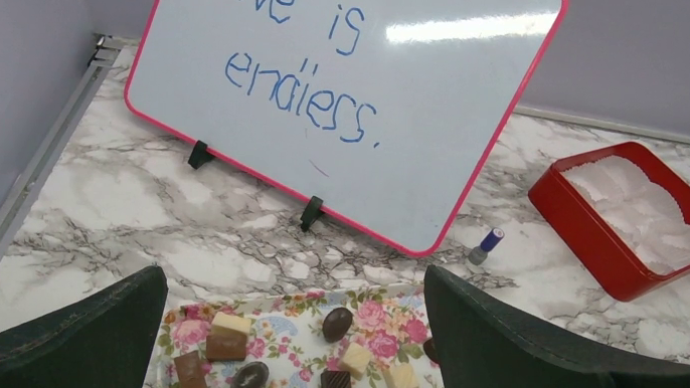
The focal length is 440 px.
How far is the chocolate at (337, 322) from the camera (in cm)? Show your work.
True size ≈ 3.5 cm
Opposite edges: (324, 336), (349, 311)
Size in the image = √((349 - 324)² + (336 - 311)²) = 35 px
Depth = focal length × true size / size in the image = 440 × 3.5 / 35 = 44.0 cm
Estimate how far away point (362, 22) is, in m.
0.46
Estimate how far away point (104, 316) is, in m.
0.10
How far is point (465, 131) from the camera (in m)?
0.44
